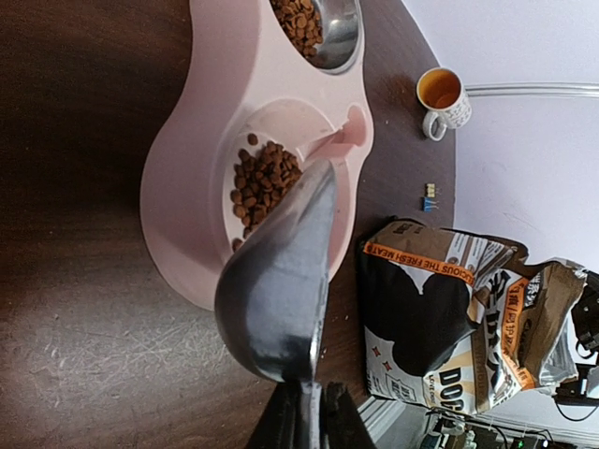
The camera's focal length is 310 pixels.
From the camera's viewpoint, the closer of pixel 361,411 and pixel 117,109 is pixel 117,109.
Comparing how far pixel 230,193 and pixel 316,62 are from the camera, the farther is pixel 316,62.
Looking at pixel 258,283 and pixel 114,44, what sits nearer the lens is pixel 258,283.
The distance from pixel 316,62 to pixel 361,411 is 0.462 meters.
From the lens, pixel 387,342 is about 0.336 meters away.
